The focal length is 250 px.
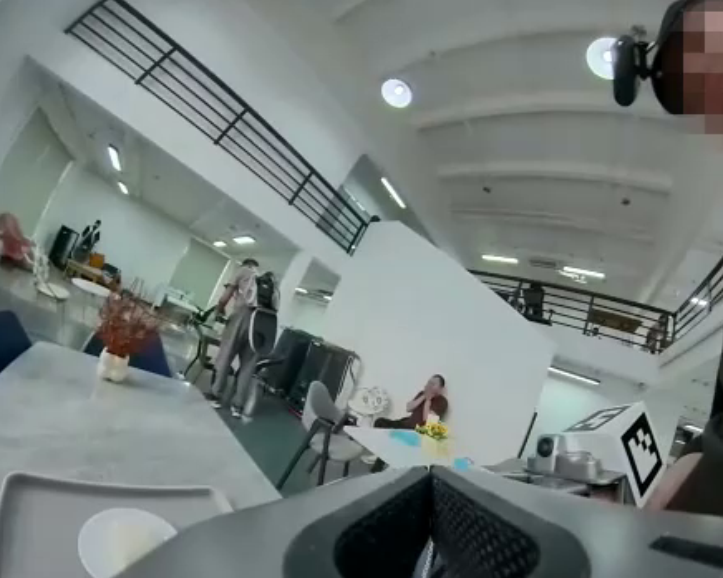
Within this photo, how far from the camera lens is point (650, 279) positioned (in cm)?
351.5

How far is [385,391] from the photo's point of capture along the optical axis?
299.5 centimetres

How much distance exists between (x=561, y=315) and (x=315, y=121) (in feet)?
17.71

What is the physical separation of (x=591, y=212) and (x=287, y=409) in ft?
21.21

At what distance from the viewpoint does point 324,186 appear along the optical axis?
14.893ft

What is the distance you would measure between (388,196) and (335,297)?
9.171 feet

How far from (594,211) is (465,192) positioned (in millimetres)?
2920

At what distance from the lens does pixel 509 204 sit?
5061 millimetres

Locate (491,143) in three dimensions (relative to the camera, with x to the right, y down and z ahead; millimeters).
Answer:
(2304, -2933, 4208)

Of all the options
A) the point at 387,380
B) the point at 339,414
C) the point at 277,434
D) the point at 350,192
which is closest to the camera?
the point at 339,414

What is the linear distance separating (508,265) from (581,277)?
2.10 m

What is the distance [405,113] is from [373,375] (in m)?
5.09

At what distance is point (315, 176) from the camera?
171.42 inches

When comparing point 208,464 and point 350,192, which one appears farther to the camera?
point 350,192

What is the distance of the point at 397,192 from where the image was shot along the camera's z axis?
18.267ft

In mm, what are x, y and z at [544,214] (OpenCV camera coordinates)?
(3860, -1837, 4574)

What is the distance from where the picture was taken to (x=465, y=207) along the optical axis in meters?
6.05

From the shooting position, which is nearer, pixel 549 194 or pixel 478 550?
pixel 478 550

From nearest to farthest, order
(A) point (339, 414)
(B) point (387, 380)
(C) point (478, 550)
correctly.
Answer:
(C) point (478, 550) < (A) point (339, 414) < (B) point (387, 380)

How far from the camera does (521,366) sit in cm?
220.0

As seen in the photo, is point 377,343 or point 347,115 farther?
point 347,115

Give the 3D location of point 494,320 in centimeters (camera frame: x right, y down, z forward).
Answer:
(155.6, 33.3, 264.4)

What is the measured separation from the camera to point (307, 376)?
10.749ft
